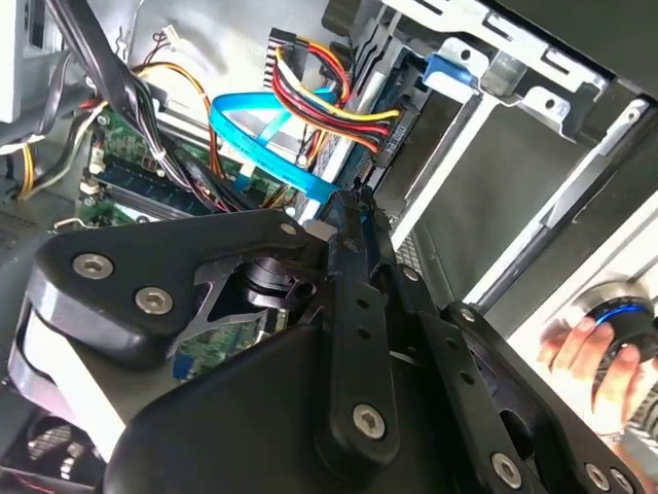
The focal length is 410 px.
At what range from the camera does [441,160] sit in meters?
0.158

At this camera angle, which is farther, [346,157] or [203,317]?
[346,157]

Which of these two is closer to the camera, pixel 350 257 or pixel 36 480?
pixel 350 257

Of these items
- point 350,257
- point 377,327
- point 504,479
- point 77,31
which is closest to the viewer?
point 504,479

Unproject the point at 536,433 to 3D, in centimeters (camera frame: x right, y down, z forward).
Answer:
(4.7, 4.2, 9.0)

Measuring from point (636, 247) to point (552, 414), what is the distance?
35.8 cm

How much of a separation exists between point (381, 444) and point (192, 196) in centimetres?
28.1

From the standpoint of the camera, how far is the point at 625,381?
1.142ft

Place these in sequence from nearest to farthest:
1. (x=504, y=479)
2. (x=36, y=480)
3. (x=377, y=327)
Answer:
(x=504, y=479)
(x=377, y=327)
(x=36, y=480)

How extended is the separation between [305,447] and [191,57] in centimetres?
28.6

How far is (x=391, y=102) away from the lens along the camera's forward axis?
15.4cm

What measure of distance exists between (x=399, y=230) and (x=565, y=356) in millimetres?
301

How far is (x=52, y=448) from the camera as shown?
1.013ft

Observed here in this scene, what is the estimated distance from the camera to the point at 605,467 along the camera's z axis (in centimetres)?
8.1

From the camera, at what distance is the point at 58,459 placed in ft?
0.999

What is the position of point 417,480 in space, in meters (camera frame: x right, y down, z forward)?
(0.015, 0.038, 0.065)

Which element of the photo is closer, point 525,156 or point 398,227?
point 398,227

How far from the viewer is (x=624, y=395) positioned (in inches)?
14.24

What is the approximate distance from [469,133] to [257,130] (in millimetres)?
192

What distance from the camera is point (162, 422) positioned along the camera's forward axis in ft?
0.181

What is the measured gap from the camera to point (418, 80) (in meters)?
0.143

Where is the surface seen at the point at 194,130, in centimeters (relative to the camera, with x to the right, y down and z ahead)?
(-9.8, -8.6, 30.3)

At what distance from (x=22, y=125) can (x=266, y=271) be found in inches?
7.15
